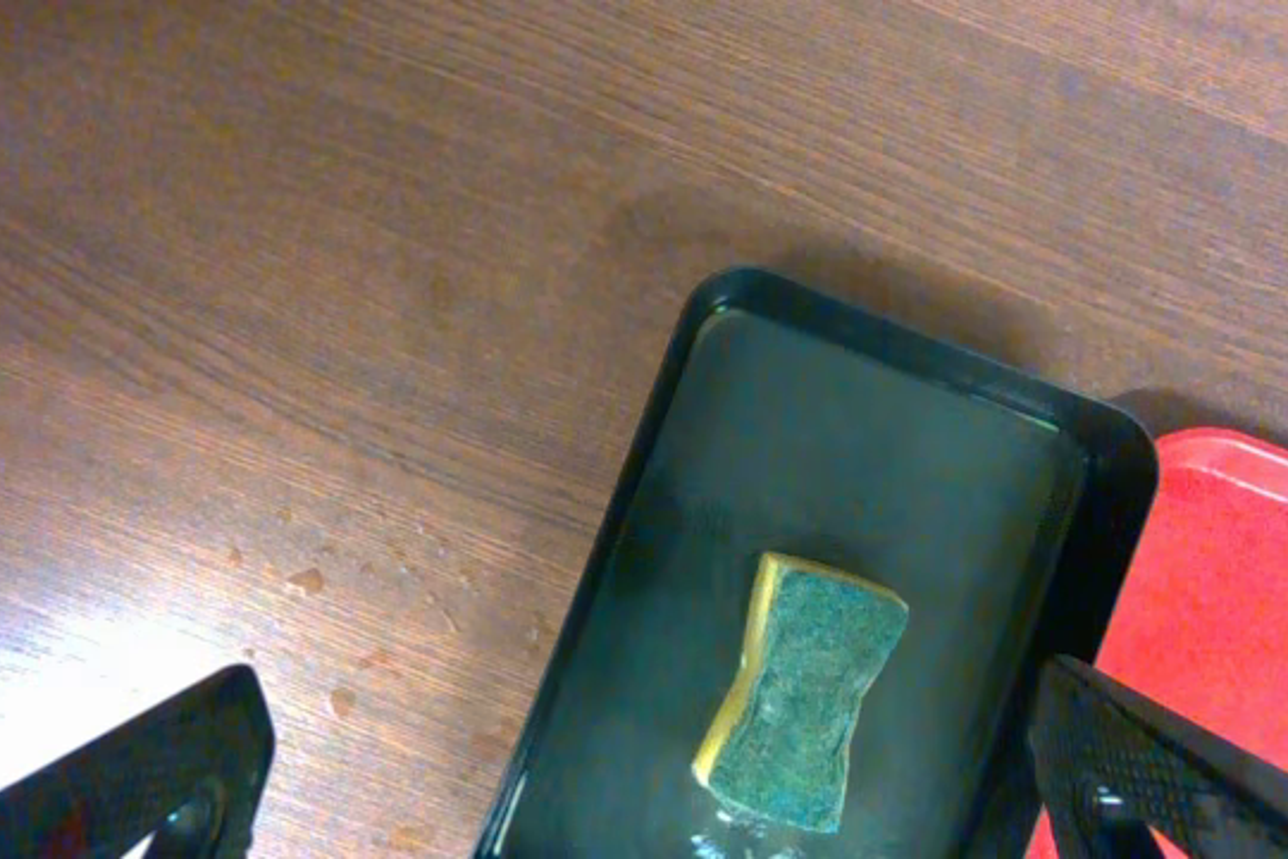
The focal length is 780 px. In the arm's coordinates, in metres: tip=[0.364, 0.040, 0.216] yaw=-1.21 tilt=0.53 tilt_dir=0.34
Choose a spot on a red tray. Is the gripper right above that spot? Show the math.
Red tray: pixel (1260, 635)
Spot straight below the gripper: (646, 555)
Error right in the picture ≈ 0.260 m
Error up in the picture ≈ -0.031 m
Picture right, in the arm's axes = (cos(yaw), sin(yaw)) = (cos(-1.21), sin(-1.21)) = (0.353, -0.936)
Picture up, in the arm's axes = (-sin(yaw), cos(yaw)) = (0.936, 0.353)
Move = error right × picture right + error up × picture up = 0.260 × (0.353, -0.936) + (-0.031) × (0.936, 0.353) = (0.063, -0.254) m
Target = tip + move = (0.364, 0.040) + (0.063, -0.254) = (0.427, -0.214) m
Length of the move = √(0.063² + (-0.254)²) = 0.262 m
Lined up (within 0.02 m)? 0.262 ≥ 0.02, so no
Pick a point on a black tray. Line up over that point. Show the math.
Black tray: pixel (852, 449)
Spot straight below the gripper: (646, 555)
Error right in the picture ≈ 0.085 m
Error up in the picture ≈ 0.045 m
Picture right, in the arm's axes = (cos(yaw), sin(yaw)) = (cos(-1.21), sin(-1.21)) = (0.353, -0.936)
Picture up, in the arm's axes = (-sin(yaw), cos(yaw)) = (0.936, 0.353)
Move = error right × picture right + error up × picture up = 0.085 × (0.353, -0.936) + 0.045 × (0.936, 0.353) = (0.072, -0.064) m
Target = tip + move = (0.364, 0.040) + (0.072, -0.064) = (0.436, -0.024) m
Length of the move = √(0.072² + (-0.064)²) = 0.096 m
Lined up before moving (within 0.02 m)? 0.096 ≥ 0.02, so no
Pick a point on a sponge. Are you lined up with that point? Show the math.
Sponge: pixel (826, 628)
Spot straight below the gripper: (646, 555)
Error right in the picture ≈ 0.070 m
Error up in the picture ≈ -0.025 m
Picture right, in the arm's axes = (cos(yaw), sin(yaw)) = (cos(-1.21), sin(-1.21)) = (0.353, -0.936)
Picture up, in the arm's axes = (-sin(yaw), cos(yaw)) = (0.936, 0.353)
Move = error right × picture right + error up × picture up = 0.070 × (0.353, -0.936) + (-0.025) × (0.936, 0.353) = (0.001, -0.074) m
Target = tip + move = (0.364, 0.040) + (0.001, -0.074) = (0.365, -0.034) m
Length of the move = √(0.001² + (-0.074)²) = 0.074 m
Lined up (within 0.02 m)? 0.074 ≥ 0.02, so no
